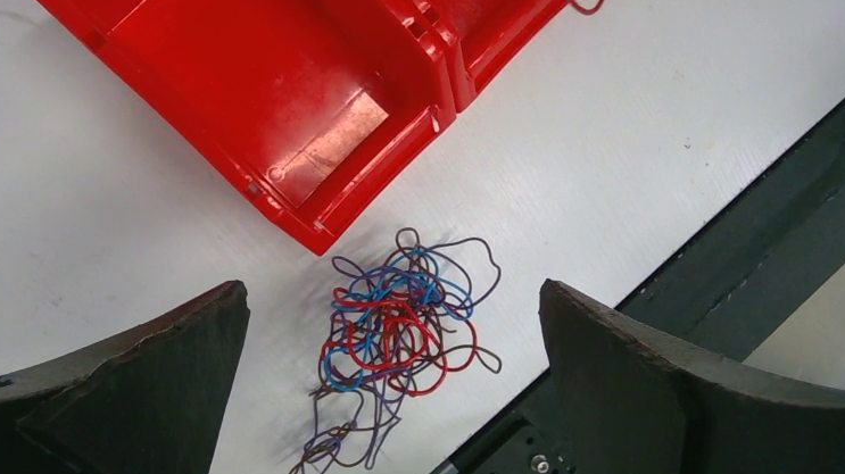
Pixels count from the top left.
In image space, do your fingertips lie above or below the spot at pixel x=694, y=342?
above

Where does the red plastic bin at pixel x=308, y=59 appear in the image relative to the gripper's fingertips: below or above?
above

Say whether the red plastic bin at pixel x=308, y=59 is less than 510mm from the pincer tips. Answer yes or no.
yes

